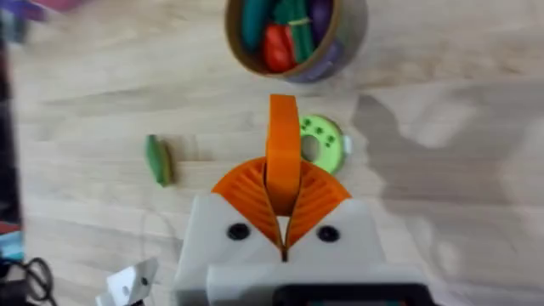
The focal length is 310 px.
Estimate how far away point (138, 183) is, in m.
0.593
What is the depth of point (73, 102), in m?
0.668
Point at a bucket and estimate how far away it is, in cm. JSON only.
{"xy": [312, 70], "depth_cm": 35.9}
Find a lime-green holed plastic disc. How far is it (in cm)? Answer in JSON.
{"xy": [318, 127], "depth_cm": 41.0}
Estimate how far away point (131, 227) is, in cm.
60.6
